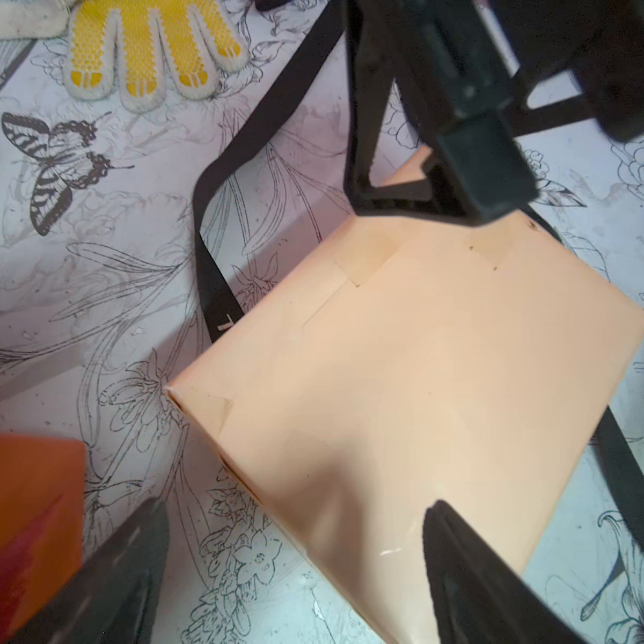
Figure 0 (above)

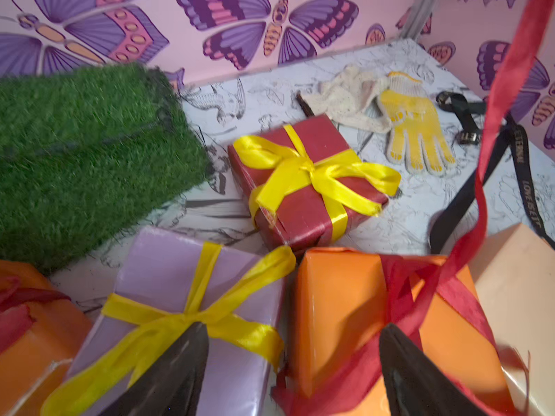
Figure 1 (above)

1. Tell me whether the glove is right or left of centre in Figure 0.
Left.
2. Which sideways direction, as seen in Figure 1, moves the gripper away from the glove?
Left.
